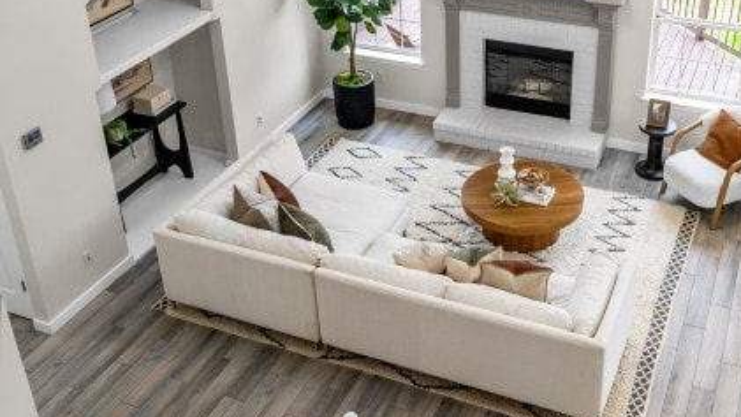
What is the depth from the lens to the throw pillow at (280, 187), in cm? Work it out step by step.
Opposite edges: (258, 178), (299, 202)
Actual span across the view ≈ 36.6 cm
Span in the image = √((299 − 258)² + (202 − 178)²) = 48 px
Focal length ≈ 910 px
Depth = focal length × actual span ÷ span in the image = 910 × 36.6 ÷ 48 = 693.9 cm
